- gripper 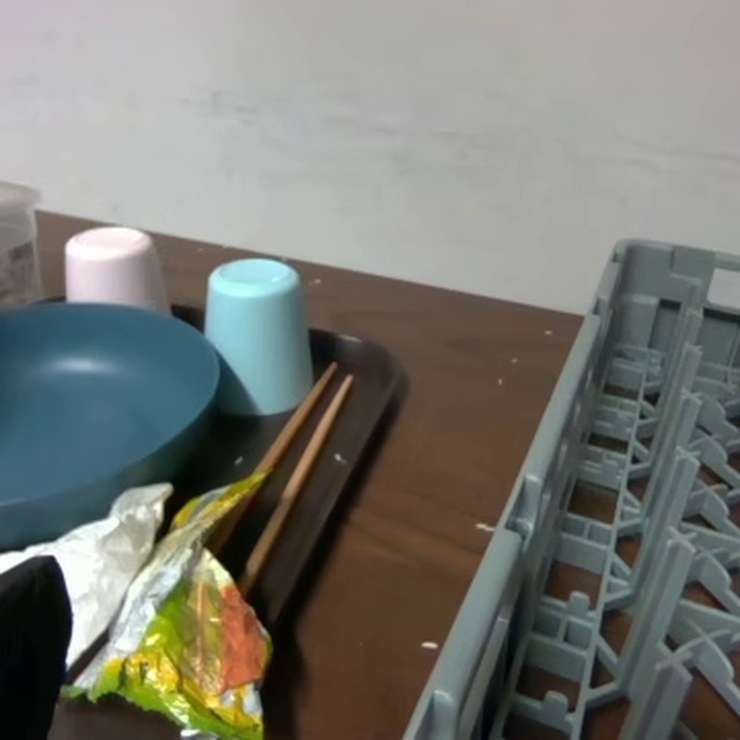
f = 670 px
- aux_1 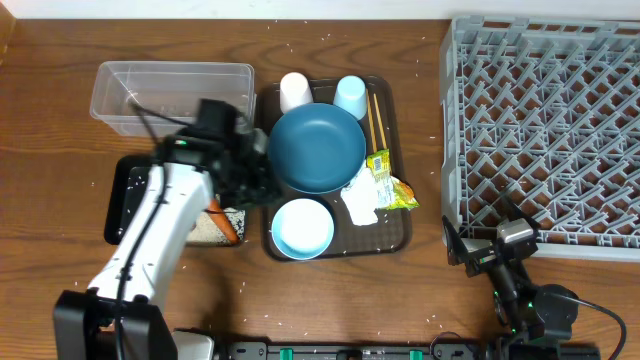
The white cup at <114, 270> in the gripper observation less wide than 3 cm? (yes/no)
no
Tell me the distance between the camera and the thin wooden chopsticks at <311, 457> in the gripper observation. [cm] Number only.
38.6
